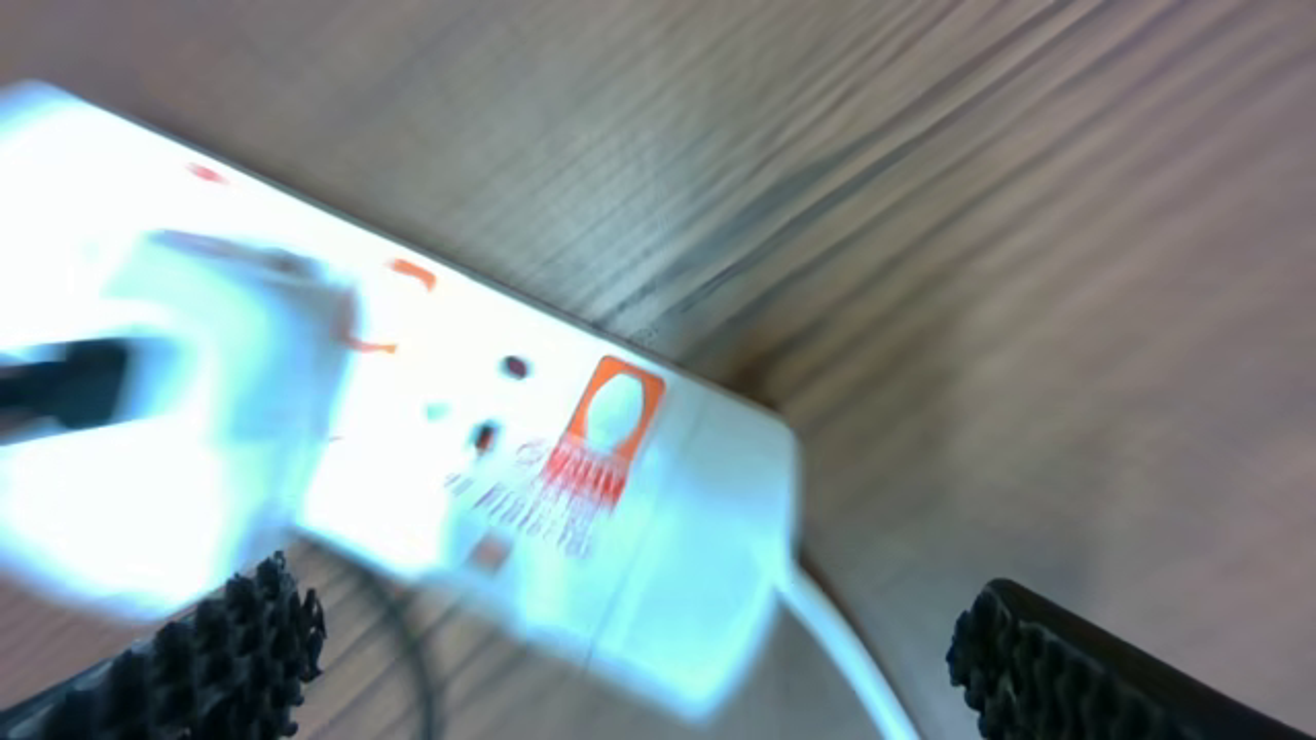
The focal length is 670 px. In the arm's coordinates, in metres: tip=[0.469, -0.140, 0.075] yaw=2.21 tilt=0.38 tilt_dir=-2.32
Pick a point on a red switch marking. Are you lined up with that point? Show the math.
Red switch marking: at (607, 428)
Going straight down, the gripper lands at: (670, 506)
Error right in the image ≈ -0.015 m
Error up in the image ≈ 0.017 m
Image right, in the arm's axes = (cos(yaw), sin(yaw)) = (cos(2.21), sin(2.21)) = (-0.597, 0.803)
Image up, in the arm's axes = (-sin(yaw), cos(yaw)) = (-0.803, -0.597)
Move = error right × image right + error up × image up = -0.015 × (-0.597, 0.803) + 0.017 × (-0.803, -0.597) = (-0.005, -0.022) m
New position = tip + move = (0.469, -0.140) + (-0.005, -0.022) = (0.464, -0.162) m
Length of the move = √((-0.005)² + (-0.022)²) = 0.023 m
Lined up (within 0.02 m)? 0.023 ≥ 0.02, so no
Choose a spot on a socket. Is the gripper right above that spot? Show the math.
Socket: at (445, 445)
Going straight down, the gripper lands at: (670, 506)
Error right in the image ≈ -0.053 m
Error up in the image ≈ 0.013 m
Image right, in the arm's axes = (cos(yaw), sin(yaw)) = (cos(2.21), sin(2.21)) = (-0.597, 0.803)
Image up, in the arm's axes = (-sin(yaw), cos(yaw)) = (-0.803, -0.597)
Move = error right × image right + error up × image up = -0.053 × (-0.597, 0.803) + 0.013 × (-0.803, -0.597) = (0.021, -0.050) m
New position = tip + move = (0.469, -0.140) + (0.021, -0.050) = (0.490, -0.190) m
Length of the move = √(0.021² + (-0.050)²) = 0.054 m
Lined up (within 0.02 m)? 0.054 ≥ 0.02, so no
